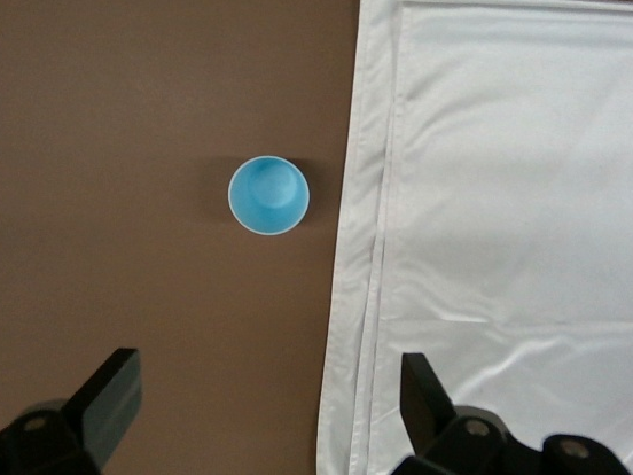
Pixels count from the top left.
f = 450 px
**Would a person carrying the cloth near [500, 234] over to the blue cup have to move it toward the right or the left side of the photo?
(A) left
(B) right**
A

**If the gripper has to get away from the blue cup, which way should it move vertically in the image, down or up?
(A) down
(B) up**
A

